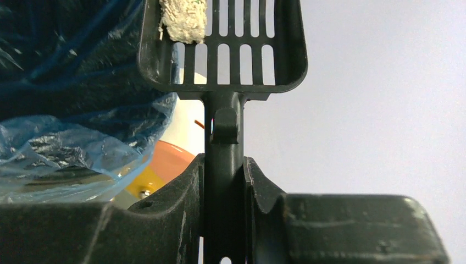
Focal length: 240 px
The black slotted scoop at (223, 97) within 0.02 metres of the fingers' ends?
No
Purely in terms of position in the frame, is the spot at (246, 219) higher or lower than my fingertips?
Lower
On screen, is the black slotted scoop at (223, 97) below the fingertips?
No
